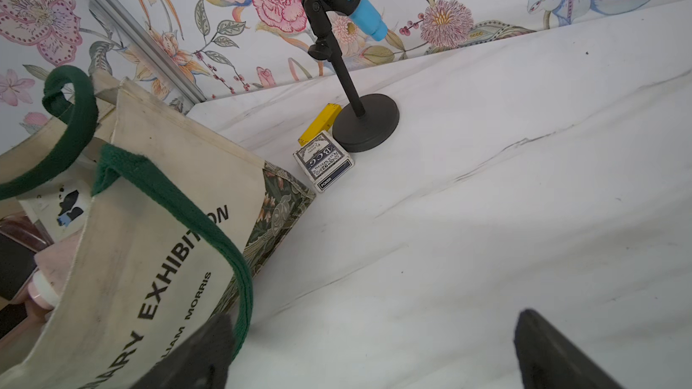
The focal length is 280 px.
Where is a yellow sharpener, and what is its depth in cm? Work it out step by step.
Pixel: (324, 120)
Opposite edges: (304, 146), (338, 104)
Apparent size = sqrt((338 - 304)^2 + (146 - 104)^2) = 54 px
Physical size ≈ 9.2 cm
Distance = focal length * physical size / apparent size = 280 * 9.2 / 54 = 47.7 cm
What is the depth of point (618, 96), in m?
0.320
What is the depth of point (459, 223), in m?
0.299
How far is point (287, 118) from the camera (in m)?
0.557
